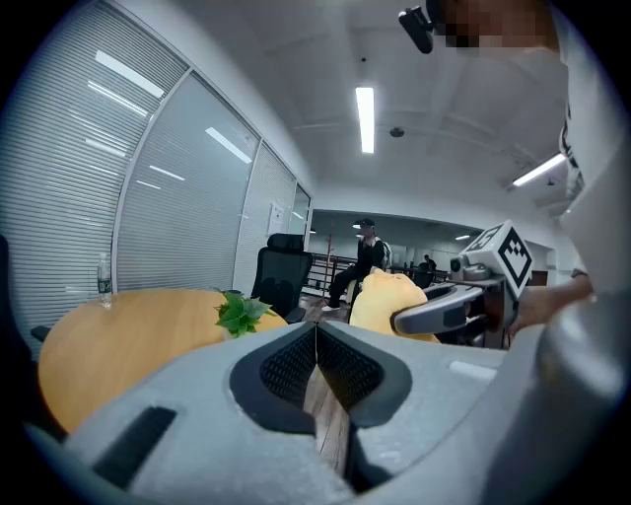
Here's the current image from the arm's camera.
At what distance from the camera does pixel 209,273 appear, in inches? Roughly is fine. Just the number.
49

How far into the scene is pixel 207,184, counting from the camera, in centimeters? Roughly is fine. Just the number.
110

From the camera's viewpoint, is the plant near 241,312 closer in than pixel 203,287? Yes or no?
Yes.

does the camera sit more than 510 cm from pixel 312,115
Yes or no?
No.

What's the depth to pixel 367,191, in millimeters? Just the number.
3361

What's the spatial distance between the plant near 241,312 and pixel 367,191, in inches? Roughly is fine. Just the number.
144

